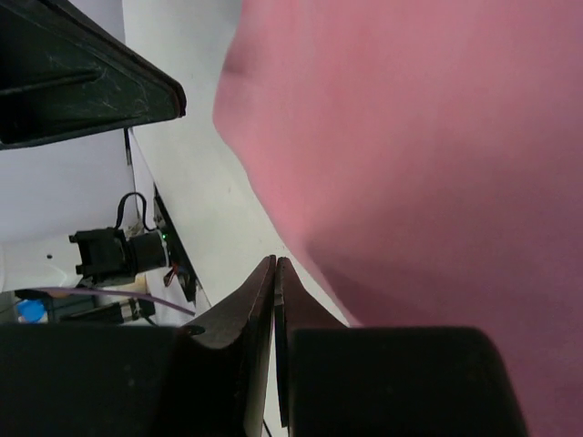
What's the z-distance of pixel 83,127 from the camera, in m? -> Approx. 0.165 meters.
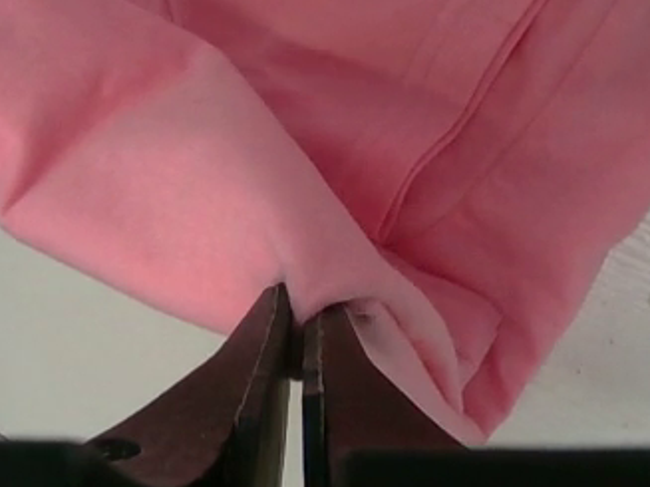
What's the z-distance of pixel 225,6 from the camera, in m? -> Approx. 0.295 meters.
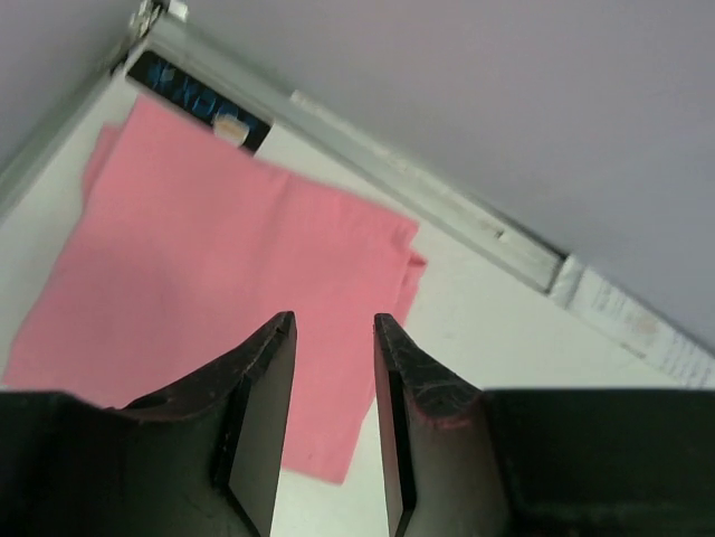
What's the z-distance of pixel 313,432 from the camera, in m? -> Approx. 0.333 meters.
